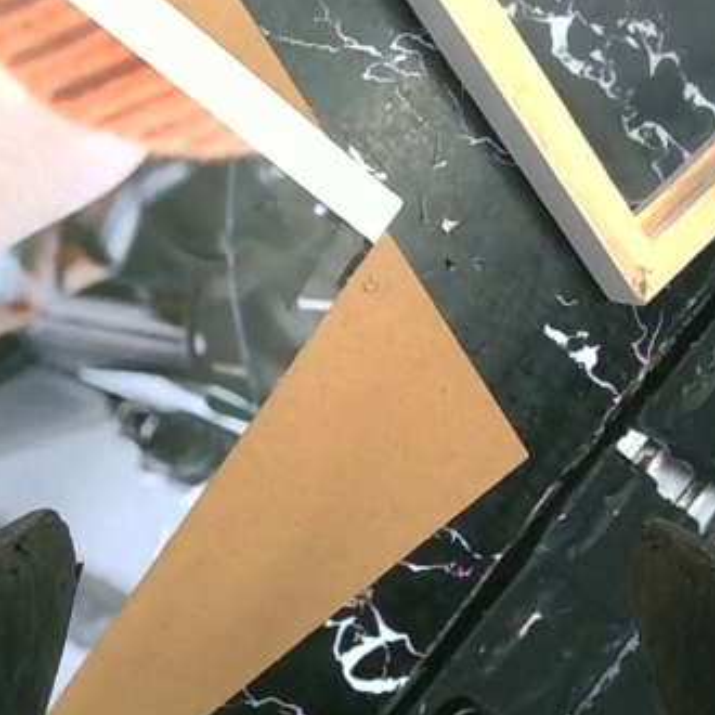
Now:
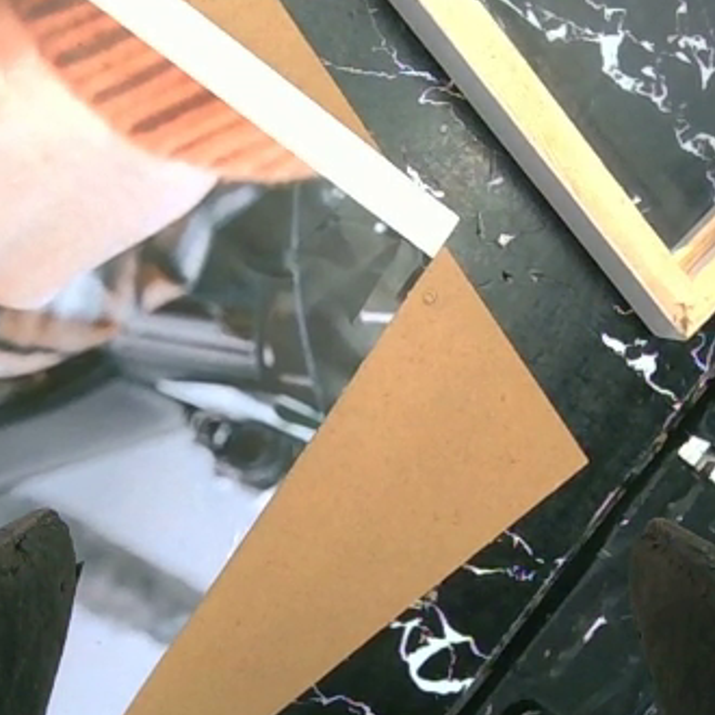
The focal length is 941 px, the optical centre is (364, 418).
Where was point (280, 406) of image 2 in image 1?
[212, 397]
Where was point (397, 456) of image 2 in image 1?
[334, 449]
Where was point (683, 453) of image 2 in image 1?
[621, 447]
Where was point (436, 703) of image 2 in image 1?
[369, 702]
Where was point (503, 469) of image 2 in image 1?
[443, 463]
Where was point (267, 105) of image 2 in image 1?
[201, 75]
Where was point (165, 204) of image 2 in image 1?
[90, 179]
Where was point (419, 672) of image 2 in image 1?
[352, 672]
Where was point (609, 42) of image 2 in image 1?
[559, 23]
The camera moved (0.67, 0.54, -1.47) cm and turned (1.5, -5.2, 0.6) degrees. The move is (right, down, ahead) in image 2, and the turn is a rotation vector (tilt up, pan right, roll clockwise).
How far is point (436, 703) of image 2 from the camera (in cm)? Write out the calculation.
Same point in image 1: (369, 702)
Lens distortion: small
With the camera's turn undone = (369, 702) rotated by (-1.5, 5.2, -0.6) degrees = (458, 730)
Parallax in y = 730 - 703 = 27 px
Pixels from centre = 730 - 418 = 312 px
Depth = (focal length * move down - pixels from centre * move ahead) / parallax = (941 * 0.54 - 312 * (-1.47)) / 27 = (508.14 - (-458.64)) / 27 = 966.78 / 27 = 35.8 cm
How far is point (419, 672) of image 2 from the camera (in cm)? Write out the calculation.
Same point in image 1: (352, 672)
Lens distortion: small
With the camera's turn undone = (352, 672) rotated by (-1.5, 5.2, -0.6) degrees = (441, 699)
Parallax in y = 699 - 672 = 27 px
Pixels from centre = 699 - 418 = 281 px
Depth = (focal length * move down - pixels from centre * move ahead) / parallax = (941 * 0.54 - 281 * (-1.47)) / 27 = (508.14 - (-413.07)) / 27 = 921.21 / 27 = 34.1 cm
